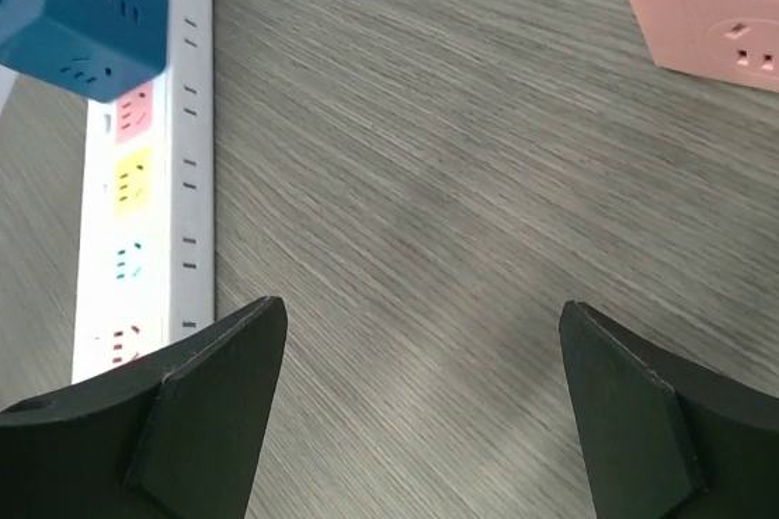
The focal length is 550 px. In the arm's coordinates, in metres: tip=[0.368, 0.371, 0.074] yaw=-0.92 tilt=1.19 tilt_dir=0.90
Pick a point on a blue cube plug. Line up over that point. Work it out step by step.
Blue cube plug: at (77, 10)
Where the gripper would land: (501, 332)
Gap right in the image ≈ -0.166 m
Gap up in the image ≈ 0.143 m
Image right, in the arm's axes = (cos(yaw), sin(yaw)) = (cos(-0.92), sin(-0.92)) = (0.606, -0.796)
Image up, in the arm's axes = (-sin(yaw), cos(yaw)) = (0.796, 0.606)
Move = gap right * image right + gap up * image up = -0.166 * (0.606, -0.796) + 0.143 * (0.796, 0.606) = (0.013, 0.219) m
Goal = tip + move = (0.368, 0.371) + (0.013, 0.219) = (0.381, 0.590) m
Distance to move = sqrt(0.013^2 + 0.219^2) = 0.219 m
Lined up before the move (within 0.02 m)? 0.219 >= 0.02, so no
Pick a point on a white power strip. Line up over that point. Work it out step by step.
White power strip: at (145, 298)
Where the gripper would land: (501, 332)
Gap right in the image ≈ -0.170 m
Gap up in the image ≈ 0.020 m
Image right, in the arm's axes = (cos(yaw), sin(yaw)) = (cos(-0.92), sin(-0.92)) = (0.606, -0.796)
Image up, in the arm's axes = (-sin(yaw), cos(yaw)) = (0.796, 0.606)
Move = gap right * image right + gap up * image up = -0.170 * (0.606, -0.796) + 0.020 * (0.796, 0.606) = (-0.087, 0.147) m
Goal = tip + move = (0.368, 0.371) + (-0.087, 0.147) = (0.281, 0.518) m
Distance to move = sqrt((-0.087)^2 + 0.147^2) = 0.171 m
Lined up before the move (within 0.02 m)? 0.171 >= 0.02, so no
